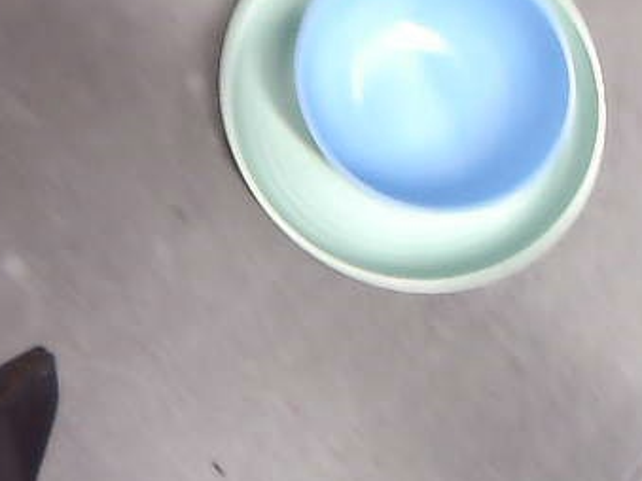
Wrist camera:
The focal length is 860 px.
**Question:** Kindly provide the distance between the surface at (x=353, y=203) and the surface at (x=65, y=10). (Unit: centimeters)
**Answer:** The distance is about 18.2 cm.

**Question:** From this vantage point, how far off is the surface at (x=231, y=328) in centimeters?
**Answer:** It's roughly 43.2 cm from the lens.

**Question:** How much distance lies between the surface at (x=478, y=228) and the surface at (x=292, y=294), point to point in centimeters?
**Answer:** Close to 10.2 cm.

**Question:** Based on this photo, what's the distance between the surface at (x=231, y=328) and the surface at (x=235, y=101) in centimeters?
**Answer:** 11.3 cm

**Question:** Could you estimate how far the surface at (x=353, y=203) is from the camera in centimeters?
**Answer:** 44.3 cm, roughly.

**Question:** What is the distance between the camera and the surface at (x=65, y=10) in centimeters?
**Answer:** Looks like 45.4 cm.

